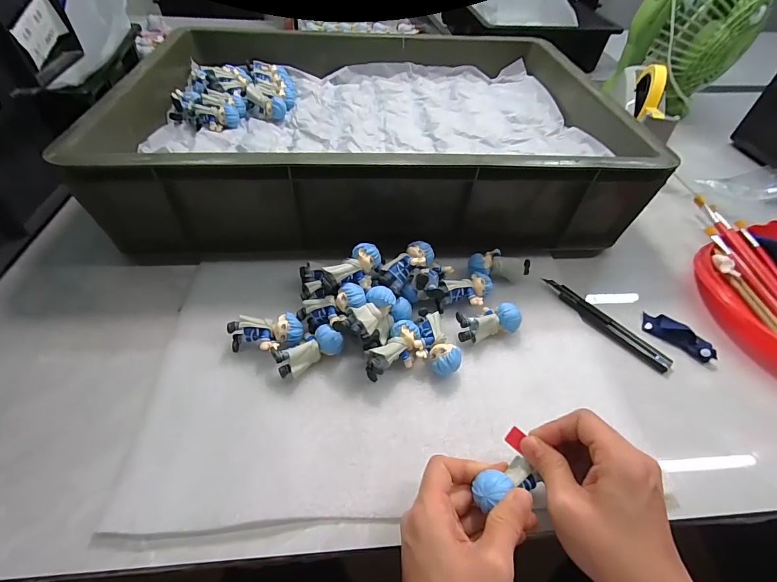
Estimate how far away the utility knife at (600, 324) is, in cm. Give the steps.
Edges: (541, 278), (671, 368)
True size parallel to the image plane ~ 16.3 cm
Apparent size = sqrt((671 - 541)**2 + (368 - 278)**2) = 158 px
Focal length ~ 380 px
Distance from the camera = focal length * true size / apparent size = 380 * 16.3 / 158 = 39.2 cm
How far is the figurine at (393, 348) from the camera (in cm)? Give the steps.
Edges: (368, 378), (419, 329)
True size parallel to the image plane ~ 6.3 cm
Apparent size = sqrt((419 - 368)**2 + (378 - 329)**2) = 71 px
Distance from the camera = focal length * true size / apparent size = 380 * 6.3 / 71 = 33.7 cm
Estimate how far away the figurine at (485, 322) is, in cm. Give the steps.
Edges: (457, 334), (521, 320)
True size parallel to the image plane ~ 6.4 cm
Apparent size = sqrt((521 - 457)**2 + (334 - 320)**2) = 66 px
Distance from the camera = focal length * true size / apparent size = 380 * 6.4 / 66 = 36.8 cm
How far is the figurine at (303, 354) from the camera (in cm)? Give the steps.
Edges: (278, 369), (343, 335)
True size parallel to the image plane ~ 6.6 cm
Apparent size = sqrt((343 - 278)**2 + (369 - 335)**2) = 73 px
Distance from the camera = focal length * true size / apparent size = 380 * 6.6 / 73 = 34.4 cm
